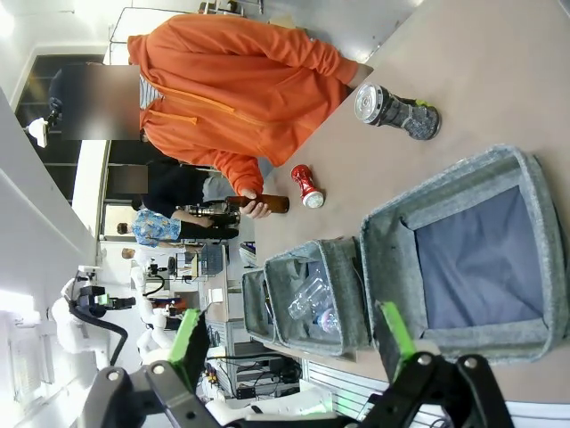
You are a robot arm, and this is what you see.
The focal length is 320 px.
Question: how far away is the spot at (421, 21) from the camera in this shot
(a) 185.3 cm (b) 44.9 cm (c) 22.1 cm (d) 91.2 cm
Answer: b

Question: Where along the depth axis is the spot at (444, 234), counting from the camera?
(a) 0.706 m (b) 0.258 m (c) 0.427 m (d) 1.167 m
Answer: c

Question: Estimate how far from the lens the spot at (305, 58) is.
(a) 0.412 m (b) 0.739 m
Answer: b

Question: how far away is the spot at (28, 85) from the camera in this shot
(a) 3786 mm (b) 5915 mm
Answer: a

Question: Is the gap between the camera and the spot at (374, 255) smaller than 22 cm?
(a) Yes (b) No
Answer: b

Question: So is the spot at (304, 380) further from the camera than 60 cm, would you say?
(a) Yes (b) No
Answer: a

